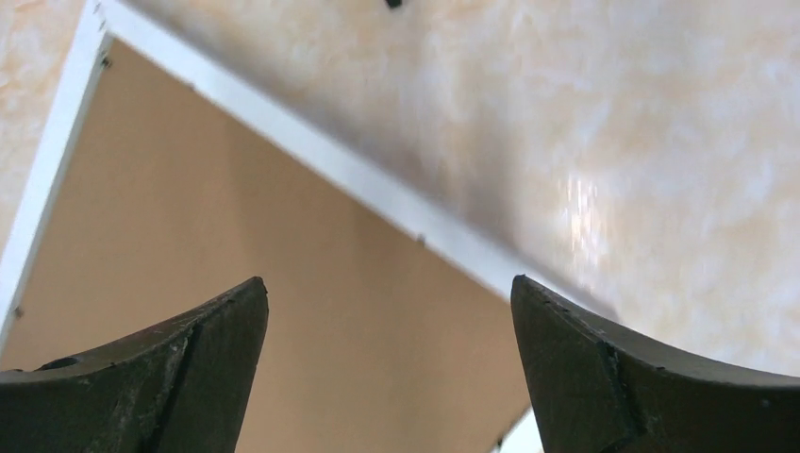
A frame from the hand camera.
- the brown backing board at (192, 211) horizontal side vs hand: Left.
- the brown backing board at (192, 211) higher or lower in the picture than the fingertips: Higher.
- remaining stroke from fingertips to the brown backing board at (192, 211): 0.084 meters.
